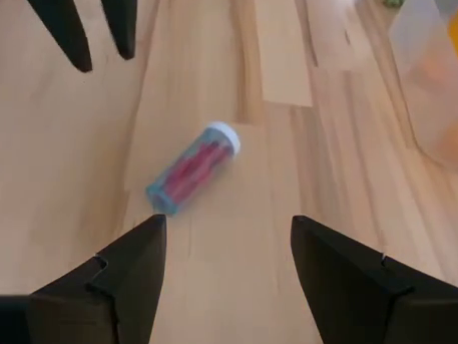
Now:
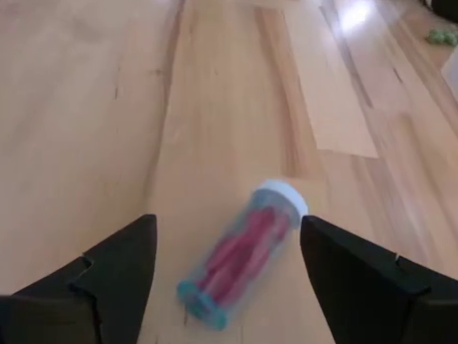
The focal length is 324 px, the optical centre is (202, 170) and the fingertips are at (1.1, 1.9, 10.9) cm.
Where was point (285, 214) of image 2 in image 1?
[223, 146]
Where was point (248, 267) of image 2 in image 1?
[194, 178]
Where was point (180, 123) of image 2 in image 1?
[156, 83]
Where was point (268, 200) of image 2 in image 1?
[213, 135]
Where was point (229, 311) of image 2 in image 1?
[180, 206]
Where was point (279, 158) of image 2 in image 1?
[230, 106]
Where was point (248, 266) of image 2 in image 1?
[194, 178]
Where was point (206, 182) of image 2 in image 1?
[173, 124]
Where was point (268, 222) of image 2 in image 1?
[211, 150]
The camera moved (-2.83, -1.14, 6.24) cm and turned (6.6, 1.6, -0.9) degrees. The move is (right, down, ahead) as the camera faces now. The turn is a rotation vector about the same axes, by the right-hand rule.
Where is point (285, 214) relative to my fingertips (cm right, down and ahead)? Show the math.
In image 1: (223, 146)
Lens distortion: small
With the camera's turn undone = (223, 146) rotated by (-6.6, -1.6, 0.9) degrees = (214, 184)
Shift in x = 214 − 285 = -71 px
Pixels from centre = 214 − 202 = 12 px
Depth = (focal length × move right − pixels from centre × move ahead) ÷ shift = (324 × (-2.83) − 12 × 6.24) ÷ (-71) = (-916.92 − 74.88) ÷ (-71) = -991.8 ÷ (-71) = 14.0 cm
Right of the camera = (x − centre x) × depth ÷ focal length = (285 − 202) × 14.0 ÷ 324 = 3.6 cm
Down from the camera = (y − centre y) × depth ÷ focal length = (214 − 170) × 14.0 ÷ 324 = 1.9 cm
From the fingertips = (right, down, depth) − fingertips = (3.6, 1.9, 14.0) − (1.1, 1.9, 10.9) = (2.5, 0.0, 3.1) cm
Between the fingers? no
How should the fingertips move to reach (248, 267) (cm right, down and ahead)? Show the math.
In image 1: (194, 178)
Lens distortion: small
With the camera's turn undone = (194, 178) rotated by (-6.6, -1.6, 0.9) degrees = (184, 215)
Shift in x = 184 − 248 = -64 px
Pixels from centre = 184 − 202 = -18 px
Depth = (focal length × move right − pixels from centre × move ahead) ÷ shift = (324 × (-2.83) − (-18) × 6.24) ÷ (-64) = (-916.92 − (-112.32)) ÷ (-64) = -804.6 ÷ (-64) = 12.6 cm
Right of the camera = (x − centre x) × depth ÷ focal length = (248 − 202) × 12.6 ÷ 324 = 1.8 cm
Down from the camera = (y − centre y) × depth ÷ focal length = (267 − 170) × 12.6 ÷ 324 = 3.8 cm
From the fingertips = (right, down, depth) − fingertips = (1.8, 3.8, 12.6) − (1.1, 1.9, 10.9) = (0.7, 1.9, 1.7) cm
Between the fingers? no
